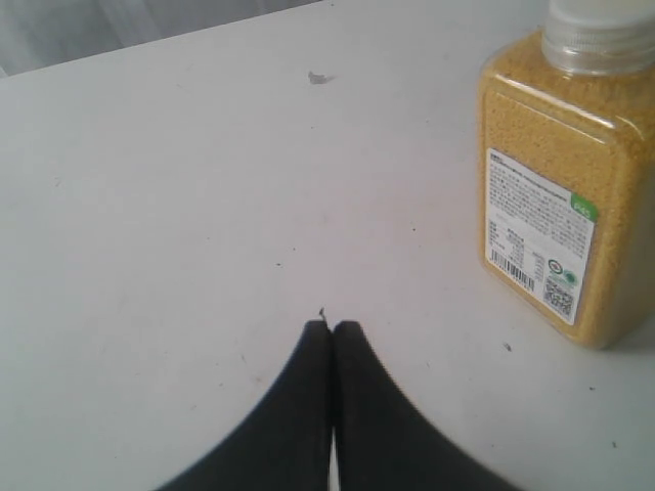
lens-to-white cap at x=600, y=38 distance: 16.1 centimetres
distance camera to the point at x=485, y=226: 26.5 centimetres
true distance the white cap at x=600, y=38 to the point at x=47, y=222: 41.7 centimetres
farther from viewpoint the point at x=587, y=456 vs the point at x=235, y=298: The point at x=235, y=298
